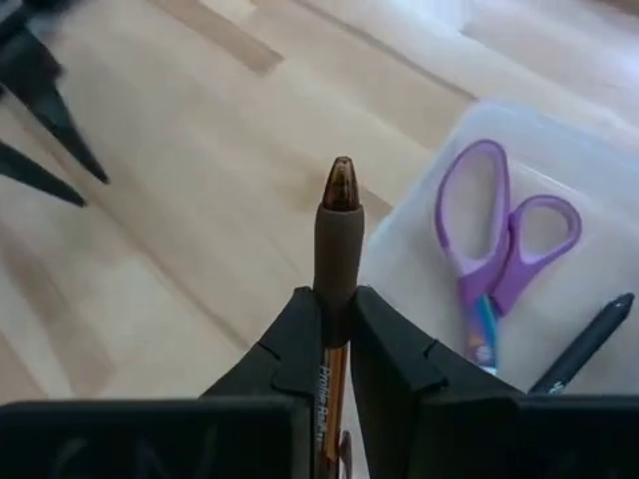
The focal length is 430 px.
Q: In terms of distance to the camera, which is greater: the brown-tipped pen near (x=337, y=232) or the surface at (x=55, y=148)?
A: The surface at (x=55, y=148).
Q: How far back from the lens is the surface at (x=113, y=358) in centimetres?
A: Roughly 24.9 centimeters.
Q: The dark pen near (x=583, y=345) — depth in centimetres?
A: Roughly 21.8 centimeters.
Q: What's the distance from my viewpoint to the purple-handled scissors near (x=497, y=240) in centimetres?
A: Roughly 24.6 centimeters.
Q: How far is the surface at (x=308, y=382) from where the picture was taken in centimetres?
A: Roughly 6.3 centimeters.
